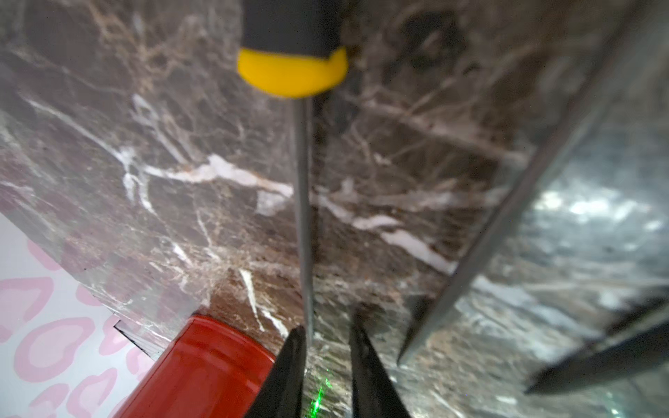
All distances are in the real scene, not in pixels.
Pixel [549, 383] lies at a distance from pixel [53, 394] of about 503 mm.
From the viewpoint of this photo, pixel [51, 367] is 291 mm away.
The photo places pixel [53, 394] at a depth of 297 mm.
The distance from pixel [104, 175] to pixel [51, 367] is 373 mm.
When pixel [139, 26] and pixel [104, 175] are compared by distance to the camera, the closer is pixel [139, 26].
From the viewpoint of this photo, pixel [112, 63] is 62 mm away.
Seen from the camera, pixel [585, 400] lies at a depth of 71 mm.
